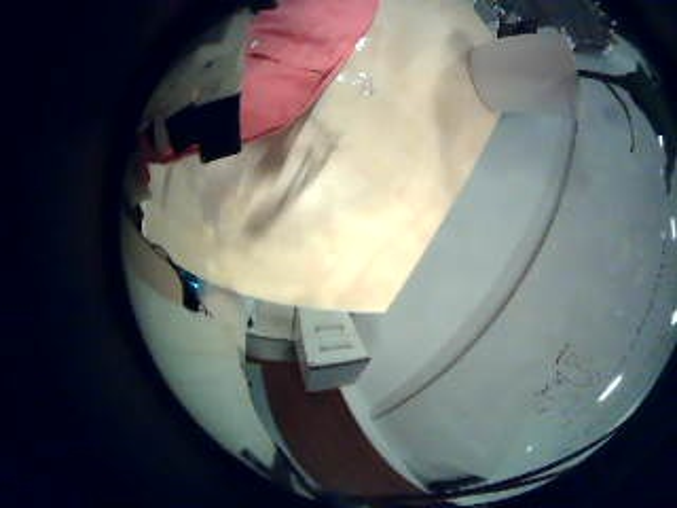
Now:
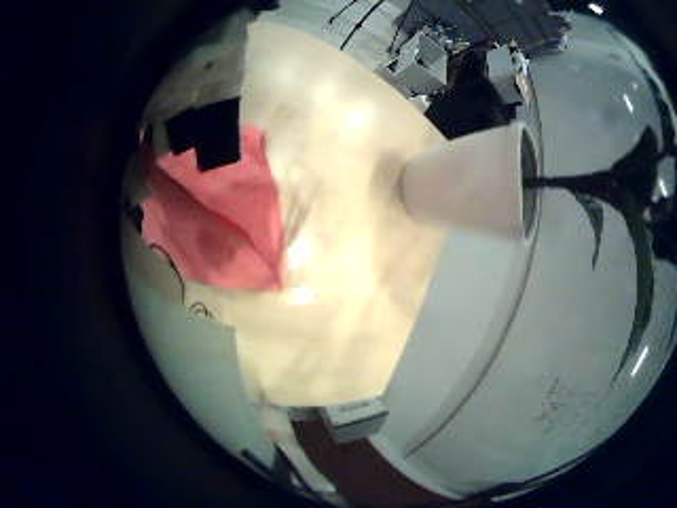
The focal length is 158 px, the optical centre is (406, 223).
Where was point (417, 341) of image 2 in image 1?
[420, 279]
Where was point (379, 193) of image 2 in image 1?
[452, 50]
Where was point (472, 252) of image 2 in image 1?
[498, 192]
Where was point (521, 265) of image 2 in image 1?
[546, 211]
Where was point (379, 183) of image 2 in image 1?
[453, 43]
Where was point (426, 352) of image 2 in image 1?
[427, 292]
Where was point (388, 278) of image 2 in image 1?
[443, 126]
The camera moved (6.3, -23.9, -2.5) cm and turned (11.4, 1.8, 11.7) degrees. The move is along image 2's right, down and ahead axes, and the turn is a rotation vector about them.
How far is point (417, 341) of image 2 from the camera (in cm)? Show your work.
Same point in image 1: (420, 279)
Lens distortion: too large to triangulate
Depth by eye ~ 78.7 cm
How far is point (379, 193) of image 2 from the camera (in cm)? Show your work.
Same point in image 1: (452, 50)
Lens distortion: too large to triangulate
Depth by eye ~ 27.8 cm
